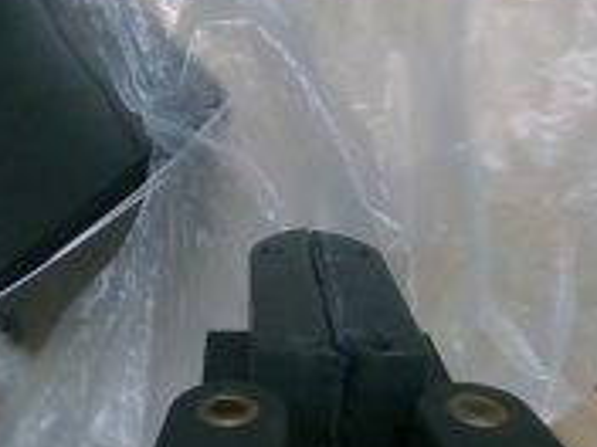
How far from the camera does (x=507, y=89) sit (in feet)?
0.580

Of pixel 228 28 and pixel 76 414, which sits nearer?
pixel 76 414

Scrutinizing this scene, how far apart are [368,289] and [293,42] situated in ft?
0.316

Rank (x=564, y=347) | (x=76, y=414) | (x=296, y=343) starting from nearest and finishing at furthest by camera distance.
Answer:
(x=296, y=343)
(x=76, y=414)
(x=564, y=347)

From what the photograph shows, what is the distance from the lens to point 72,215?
12.2cm

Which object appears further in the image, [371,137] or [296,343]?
[371,137]

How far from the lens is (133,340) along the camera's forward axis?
0.466ft

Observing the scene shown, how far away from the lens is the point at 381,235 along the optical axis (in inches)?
6.41

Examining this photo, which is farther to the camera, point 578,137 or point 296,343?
point 578,137

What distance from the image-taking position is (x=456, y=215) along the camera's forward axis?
16.6 cm

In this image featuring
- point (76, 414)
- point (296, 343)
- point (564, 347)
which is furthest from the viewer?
point (564, 347)

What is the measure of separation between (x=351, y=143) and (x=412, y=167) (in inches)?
0.58

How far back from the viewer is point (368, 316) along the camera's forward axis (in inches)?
3.29

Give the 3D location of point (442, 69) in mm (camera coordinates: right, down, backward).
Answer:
(33, -36, -176)

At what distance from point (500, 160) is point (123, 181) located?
0.289 ft

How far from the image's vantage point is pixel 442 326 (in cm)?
15.8

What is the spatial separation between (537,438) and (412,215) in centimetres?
9.9

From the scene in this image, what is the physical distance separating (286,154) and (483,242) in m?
0.047

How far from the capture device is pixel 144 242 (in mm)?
147

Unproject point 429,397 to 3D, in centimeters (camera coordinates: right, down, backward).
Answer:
(1.3, 1.7, -7.4)

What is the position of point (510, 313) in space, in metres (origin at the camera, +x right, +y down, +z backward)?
(0.045, 0.019, -0.160)

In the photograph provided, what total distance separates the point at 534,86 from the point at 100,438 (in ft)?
0.409

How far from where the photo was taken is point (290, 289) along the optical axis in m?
0.090
